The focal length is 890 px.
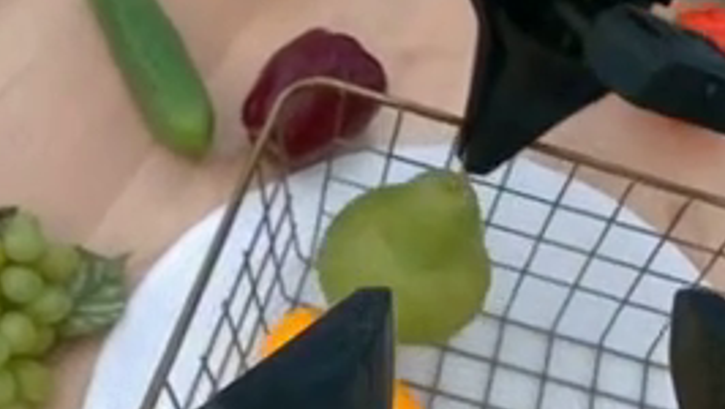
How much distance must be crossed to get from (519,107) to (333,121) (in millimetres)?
178

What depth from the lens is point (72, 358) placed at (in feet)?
1.51

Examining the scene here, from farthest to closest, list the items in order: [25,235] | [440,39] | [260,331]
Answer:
[440,39]
[260,331]
[25,235]

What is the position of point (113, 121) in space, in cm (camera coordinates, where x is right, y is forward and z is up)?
(-14.5, 53.6, 5.0)

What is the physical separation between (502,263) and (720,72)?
0.835 feet

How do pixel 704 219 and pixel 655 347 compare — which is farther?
pixel 704 219

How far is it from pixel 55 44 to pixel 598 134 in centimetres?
34.9

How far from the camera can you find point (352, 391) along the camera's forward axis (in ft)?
0.27

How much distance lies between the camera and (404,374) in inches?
18.63

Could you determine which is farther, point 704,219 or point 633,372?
point 704,219

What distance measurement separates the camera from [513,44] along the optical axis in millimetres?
325

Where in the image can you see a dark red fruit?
(312, 102)

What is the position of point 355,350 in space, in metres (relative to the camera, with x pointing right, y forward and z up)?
(0.000, 0.087, -0.014)

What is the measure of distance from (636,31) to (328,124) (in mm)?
260

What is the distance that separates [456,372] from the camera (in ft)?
1.57

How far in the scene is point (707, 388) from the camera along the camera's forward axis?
9.0 centimetres

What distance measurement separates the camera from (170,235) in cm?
50.3

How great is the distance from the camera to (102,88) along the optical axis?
54.7 centimetres
